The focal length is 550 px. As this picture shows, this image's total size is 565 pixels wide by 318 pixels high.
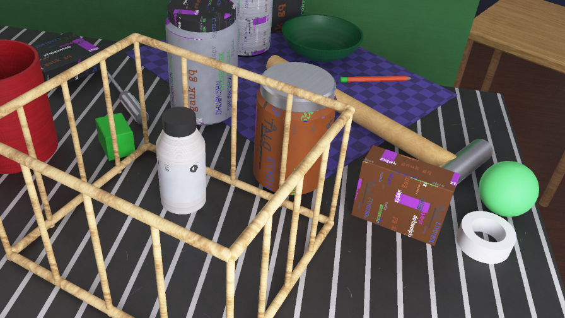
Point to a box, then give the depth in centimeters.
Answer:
[403, 194], 50.9 centimeters

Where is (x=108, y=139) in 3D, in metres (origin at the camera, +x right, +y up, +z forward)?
(-0.183, 0.021, 0.574)

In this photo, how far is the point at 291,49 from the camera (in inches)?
32.24

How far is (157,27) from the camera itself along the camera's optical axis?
45.46 inches

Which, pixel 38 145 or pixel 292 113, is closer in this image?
pixel 292 113

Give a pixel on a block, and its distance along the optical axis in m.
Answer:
(122, 135), 0.581 m

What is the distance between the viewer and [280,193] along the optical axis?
362mm

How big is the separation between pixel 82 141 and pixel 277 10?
0.37 m

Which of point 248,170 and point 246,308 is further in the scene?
point 248,170

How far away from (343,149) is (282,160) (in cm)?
6.8

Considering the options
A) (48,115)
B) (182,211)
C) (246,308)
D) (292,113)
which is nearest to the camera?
(246,308)

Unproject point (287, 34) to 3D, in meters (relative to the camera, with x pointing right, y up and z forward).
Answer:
(0.008, 0.184, 0.810)

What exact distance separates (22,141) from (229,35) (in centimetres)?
23.9

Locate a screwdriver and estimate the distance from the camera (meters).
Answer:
(129, 102), 0.654 meters

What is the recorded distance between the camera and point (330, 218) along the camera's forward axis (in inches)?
20.85

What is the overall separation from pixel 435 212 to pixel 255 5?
391 mm

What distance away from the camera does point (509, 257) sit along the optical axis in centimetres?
52.4

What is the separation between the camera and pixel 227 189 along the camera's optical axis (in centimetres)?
57.0

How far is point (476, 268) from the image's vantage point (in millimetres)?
510

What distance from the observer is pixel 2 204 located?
53.1 centimetres
